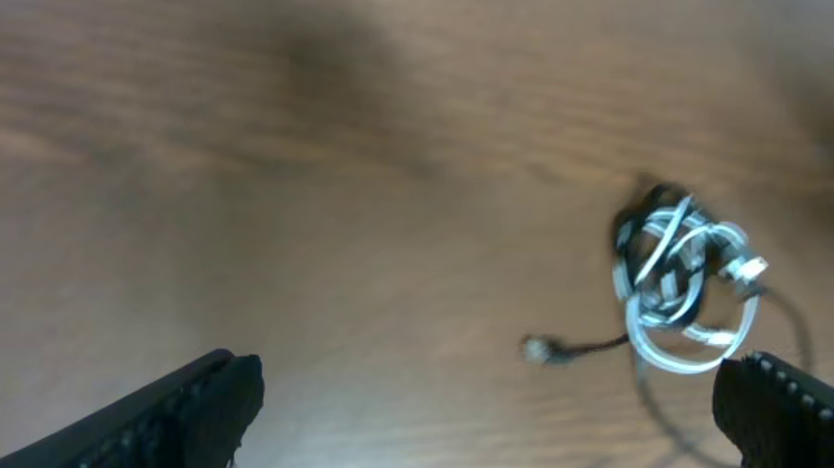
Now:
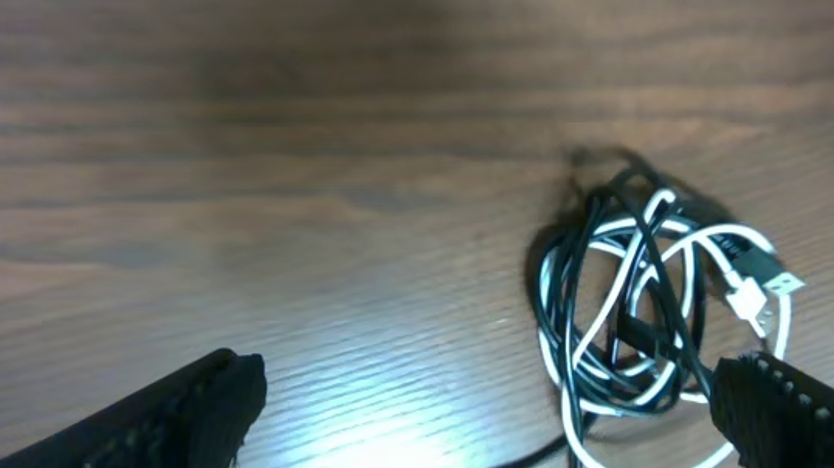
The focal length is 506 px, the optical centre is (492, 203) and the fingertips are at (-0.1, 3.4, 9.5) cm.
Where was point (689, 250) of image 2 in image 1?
[701, 235]
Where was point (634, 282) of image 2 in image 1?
[670, 249]
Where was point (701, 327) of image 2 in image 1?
[706, 288]
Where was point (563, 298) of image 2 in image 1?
[632, 246]
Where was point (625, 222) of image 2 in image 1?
[667, 212]
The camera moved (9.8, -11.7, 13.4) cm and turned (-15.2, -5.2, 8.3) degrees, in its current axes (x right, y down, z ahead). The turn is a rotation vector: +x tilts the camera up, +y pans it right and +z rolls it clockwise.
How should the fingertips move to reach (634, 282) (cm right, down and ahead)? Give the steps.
Match in image 1: (670, 249)
Lens distortion: small
With the camera's turn undone = (670, 249) rotated by (15.2, 5.2, -8.3) degrees = (722, 82)
Parallax in y = 82 - 282 = -200 px
Pixels from centre = 82 - 203 = -121 px
Depth = (focal length * move down - pixels from centre * move ahead) / parallax = (506 * (-11.7) - (-121) * 13.4) / (-200) = (-5920.2 - (-1621.4)) / (-200) = -4298.8 / (-200) = 21.5 cm
Right of the camera = (x - centre x) * depth / focal length = (634 - 492) * 21.5 / 506 = 6.0 cm
Down from the camera = (y - centre y) * depth / focal length = (282 - 203) * 21.5 / 506 = 3.4 cm
Offset = (right, down, depth) - fingertips = (6.0, 3.4, 21.5) - (-0.1, 3.4, 9.5) = (6.1, 0.0, 12.0) cm
Between the fingers? no
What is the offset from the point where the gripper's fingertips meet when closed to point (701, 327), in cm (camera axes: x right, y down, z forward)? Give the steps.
Match in image 1: (706, 288)
Lens distortion: small
With the camera's turn undone = (706, 288) rotated by (15.2, 5.2, -8.3) degrees = (763, 117)
Parallax in y = 117 - 327 = -210 px
Pixels from centre = 117 - 203 = -86 px
Depth = (focal length * move down - pixels from centre * move ahead) / parallax = (506 * (-11.7) - (-86) * 13.4) / (-210) = (-5920.2 - (-1152.4)) / (-210) = -4767.8 / (-210) = 22.7 cm
Right of the camera = (x - centre x) * depth / focal length = (701 - 492) * 22.7 / 506 = 9.4 cm
Down from the camera = (y - centre y) * depth / focal length = (327 - 203) * 22.7 / 506 = 5.6 cm
Offset = (right, down, depth) - fingertips = (9.4, 5.6, 22.7) - (-0.1, 3.4, 9.5) = (9.5, 2.2, 13.2) cm
Between the fingers? no
